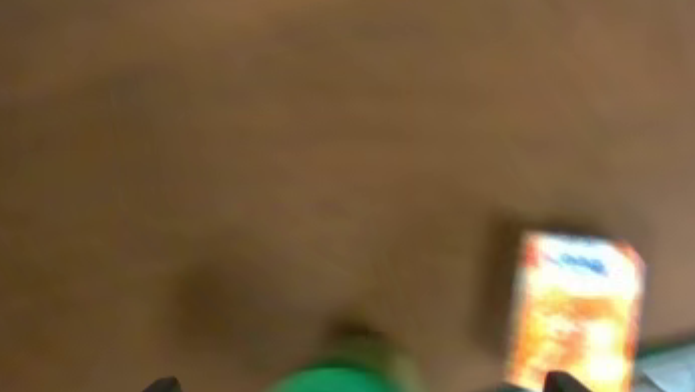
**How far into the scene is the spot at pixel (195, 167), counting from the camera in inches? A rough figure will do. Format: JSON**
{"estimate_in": 15}

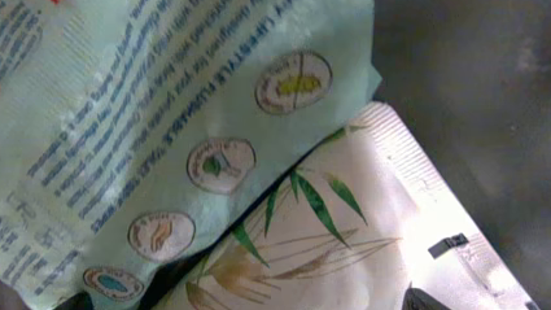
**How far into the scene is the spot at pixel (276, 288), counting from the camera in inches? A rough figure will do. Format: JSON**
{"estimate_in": 3}

